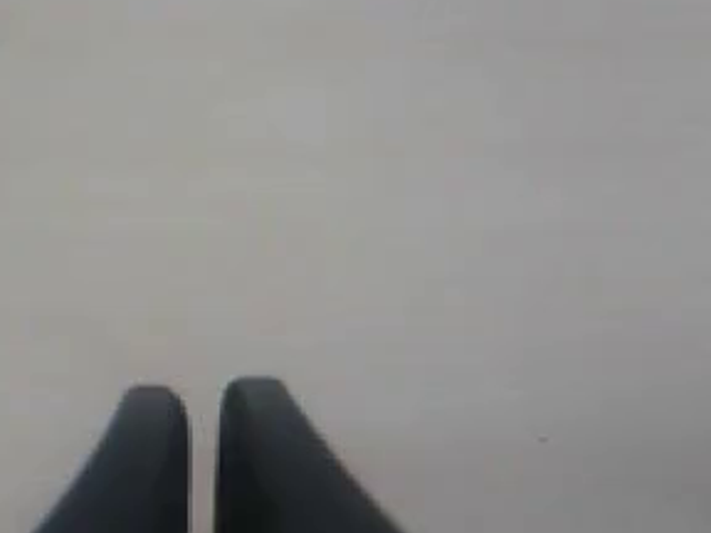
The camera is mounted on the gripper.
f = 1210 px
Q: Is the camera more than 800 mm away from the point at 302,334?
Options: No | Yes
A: No
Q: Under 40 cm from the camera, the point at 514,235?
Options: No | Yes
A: No
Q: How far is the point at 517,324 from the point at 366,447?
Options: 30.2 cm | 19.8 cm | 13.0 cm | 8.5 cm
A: 8.5 cm
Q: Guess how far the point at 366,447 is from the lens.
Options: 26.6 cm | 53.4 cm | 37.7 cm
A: 37.7 cm
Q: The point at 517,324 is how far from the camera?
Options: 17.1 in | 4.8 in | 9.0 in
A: 17.1 in
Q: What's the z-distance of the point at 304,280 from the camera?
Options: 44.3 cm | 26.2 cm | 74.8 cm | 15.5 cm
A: 44.3 cm
